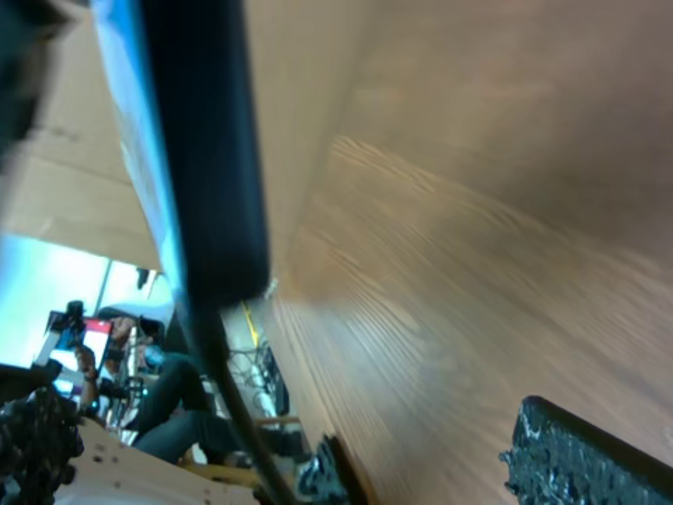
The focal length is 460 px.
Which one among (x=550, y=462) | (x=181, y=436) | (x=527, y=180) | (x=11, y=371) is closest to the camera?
(x=550, y=462)

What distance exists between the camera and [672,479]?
0.066 m

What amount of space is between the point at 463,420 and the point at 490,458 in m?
0.042

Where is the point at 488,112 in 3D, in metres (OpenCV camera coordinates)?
(0.169, -0.156, 0.525)

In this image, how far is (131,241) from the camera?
0.896m

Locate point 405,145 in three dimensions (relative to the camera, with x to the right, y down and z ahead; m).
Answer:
(0.096, -0.151, 0.650)

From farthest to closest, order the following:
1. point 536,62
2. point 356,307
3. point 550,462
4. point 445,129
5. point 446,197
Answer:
point 356,307
point 445,129
point 446,197
point 536,62
point 550,462

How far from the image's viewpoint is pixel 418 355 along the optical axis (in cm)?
51.4

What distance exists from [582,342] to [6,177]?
0.396m

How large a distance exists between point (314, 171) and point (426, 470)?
0.583 metres

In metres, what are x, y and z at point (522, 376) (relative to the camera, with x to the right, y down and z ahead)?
(0.157, 0.106, 0.401)

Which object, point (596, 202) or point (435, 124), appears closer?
point (596, 202)

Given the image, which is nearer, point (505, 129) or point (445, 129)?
point (505, 129)

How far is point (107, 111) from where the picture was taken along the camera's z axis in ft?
2.484

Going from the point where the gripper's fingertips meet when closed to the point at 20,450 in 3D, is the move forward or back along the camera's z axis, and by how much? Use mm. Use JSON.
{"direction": "back", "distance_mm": 22}

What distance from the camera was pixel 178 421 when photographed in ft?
5.822

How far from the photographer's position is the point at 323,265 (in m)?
0.767

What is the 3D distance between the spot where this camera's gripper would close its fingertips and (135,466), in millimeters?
303

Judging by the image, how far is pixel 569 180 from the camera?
413 millimetres

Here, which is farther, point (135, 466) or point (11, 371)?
point (135, 466)

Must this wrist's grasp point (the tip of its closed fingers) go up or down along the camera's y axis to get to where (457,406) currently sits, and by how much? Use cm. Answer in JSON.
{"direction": "down", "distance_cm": 11.4}

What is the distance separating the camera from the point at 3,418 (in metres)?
0.071

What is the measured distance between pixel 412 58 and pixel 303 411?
0.561 metres

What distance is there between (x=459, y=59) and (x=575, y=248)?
12.72 inches

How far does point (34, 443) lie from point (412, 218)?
54.2cm

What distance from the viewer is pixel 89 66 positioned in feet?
2.337

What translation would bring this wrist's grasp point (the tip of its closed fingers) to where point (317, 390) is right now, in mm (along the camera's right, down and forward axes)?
(-20, 170, 578)
